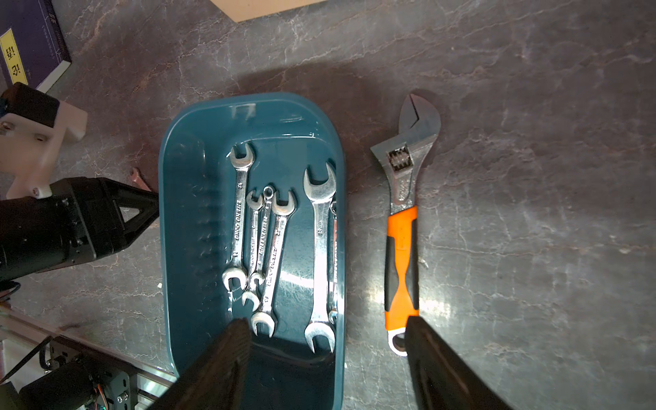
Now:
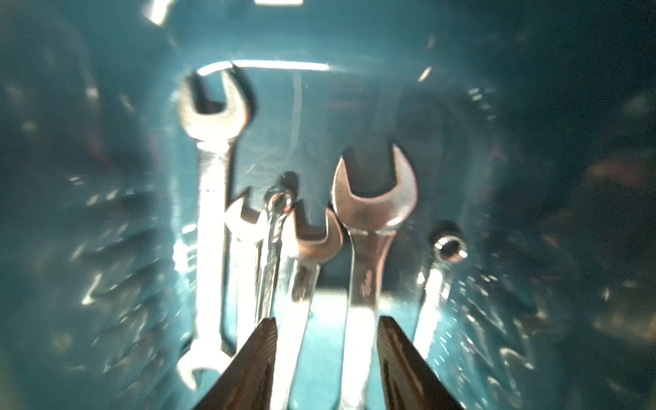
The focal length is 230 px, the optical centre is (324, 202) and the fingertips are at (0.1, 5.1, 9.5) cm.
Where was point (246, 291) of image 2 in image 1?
[254, 232]
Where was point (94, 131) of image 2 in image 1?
[203, 167]
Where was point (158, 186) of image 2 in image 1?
[221, 188]
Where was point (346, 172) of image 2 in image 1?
[307, 175]
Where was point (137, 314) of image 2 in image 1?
[209, 242]
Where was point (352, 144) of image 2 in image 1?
[308, 163]
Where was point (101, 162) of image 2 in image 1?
[204, 178]
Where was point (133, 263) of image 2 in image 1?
[209, 220]
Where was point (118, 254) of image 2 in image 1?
[205, 214]
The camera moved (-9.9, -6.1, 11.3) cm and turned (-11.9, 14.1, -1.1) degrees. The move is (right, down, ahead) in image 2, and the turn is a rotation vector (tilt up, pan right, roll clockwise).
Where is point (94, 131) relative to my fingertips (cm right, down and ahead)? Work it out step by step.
Match in image 1: (203, 167)
Lens distortion: small, but non-square pixels can throw off triangulation
Depth ≈ 8.2 cm
Right of the camera ≈ -8.2 cm
Down from the camera ≈ -2.3 cm
From the fingertips = (right, down, depth) - fingertips = (-8.2, -2.3, 8.2) - (0.1, 5.1, 9.5) = (-8.3, -7.4, -1.3) cm
Between the fingers? no
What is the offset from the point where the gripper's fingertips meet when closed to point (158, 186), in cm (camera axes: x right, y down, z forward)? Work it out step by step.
Match in image 1: (221, 188)
Lens distortion: small
Corrected for the turn = (221, 188) rotated by (11.9, -14.1, 1.1) degrees = (137, 129)
Shift in y = 129 - 186 = -57 px
Pixels from centre = 129 - 202 = -73 px
Depth = (focal length × move down - pixels from centre × move ahead) / shift = (230 × (-6.1) - (-73) × 11.3) / (-57) = (-1403 - (-824.9)) / (-57) = -578.1 / (-57) = 10.1 cm
Right of the camera = (x - centre x) × depth / focal length = (158 - 324) × 10.1 / 230 = -7.3 cm
Down from the camera = (y - centre y) × depth / focal length = (186 - 202) × 10.1 / 230 = -0.7 cm
From the fingertips = (right, down, depth) - fingertips = (-7.3, -0.7, 10.1) - (0.1, 5.1, 9.5) = (-7.4, -5.8, 0.6) cm
Between the fingers? no
